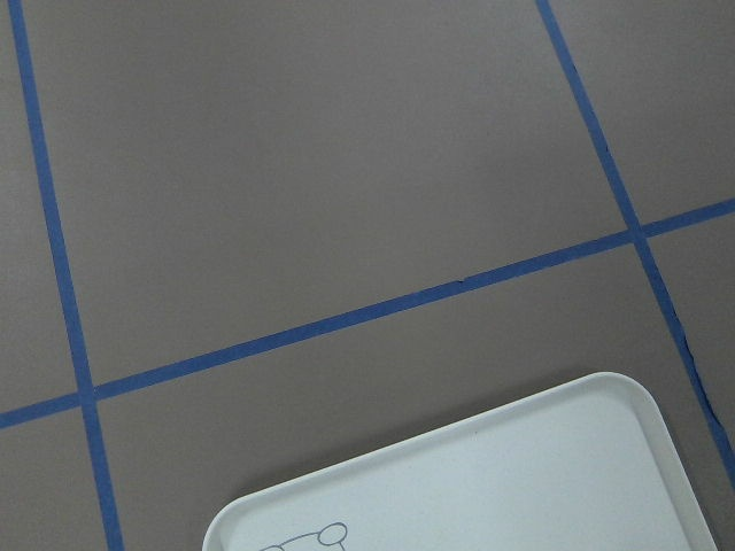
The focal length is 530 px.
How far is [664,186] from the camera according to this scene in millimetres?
394

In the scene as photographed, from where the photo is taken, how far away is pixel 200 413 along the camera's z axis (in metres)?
0.358

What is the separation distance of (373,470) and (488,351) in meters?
0.111

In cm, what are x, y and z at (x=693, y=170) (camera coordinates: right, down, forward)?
(24.2, -8.1, 39.7)

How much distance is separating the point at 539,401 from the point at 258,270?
0.698 feet

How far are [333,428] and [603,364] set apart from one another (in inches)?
7.49

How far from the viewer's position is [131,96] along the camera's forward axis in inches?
15.82

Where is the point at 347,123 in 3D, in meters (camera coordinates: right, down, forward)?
(-0.016, -0.116, 0.400)

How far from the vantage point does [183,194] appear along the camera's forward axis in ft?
1.271

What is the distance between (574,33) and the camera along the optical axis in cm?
41.8

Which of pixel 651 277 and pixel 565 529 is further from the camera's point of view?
pixel 651 277

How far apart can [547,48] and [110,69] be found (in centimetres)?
33.6

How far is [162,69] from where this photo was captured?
407 mm

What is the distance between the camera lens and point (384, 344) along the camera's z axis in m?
0.369

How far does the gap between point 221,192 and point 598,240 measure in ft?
0.904

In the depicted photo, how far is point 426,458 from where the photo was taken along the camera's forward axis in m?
0.354

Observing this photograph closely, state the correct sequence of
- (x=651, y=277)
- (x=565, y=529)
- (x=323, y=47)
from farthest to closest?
(x=323, y=47) > (x=651, y=277) > (x=565, y=529)

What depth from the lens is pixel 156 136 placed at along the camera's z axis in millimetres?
396

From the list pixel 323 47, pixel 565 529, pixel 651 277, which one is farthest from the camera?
pixel 323 47

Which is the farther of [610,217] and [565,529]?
[610,217]

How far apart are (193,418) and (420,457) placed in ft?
0.505

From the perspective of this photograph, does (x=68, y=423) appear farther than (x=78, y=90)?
No

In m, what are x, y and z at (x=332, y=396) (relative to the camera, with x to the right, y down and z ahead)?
(-0.024, 0.080, 0.362)
